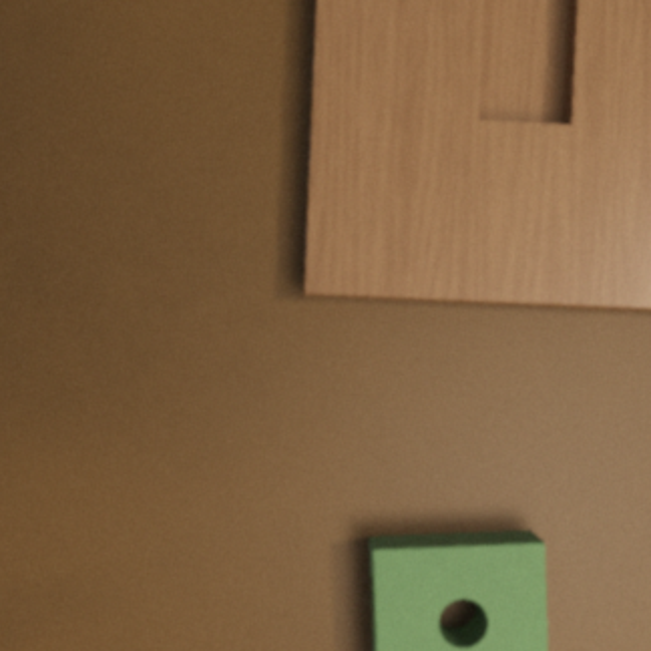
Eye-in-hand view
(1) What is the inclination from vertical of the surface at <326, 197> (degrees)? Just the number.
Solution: 90
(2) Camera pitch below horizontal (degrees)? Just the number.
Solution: 88
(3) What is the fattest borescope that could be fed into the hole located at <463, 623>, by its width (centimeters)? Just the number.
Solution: 1.8
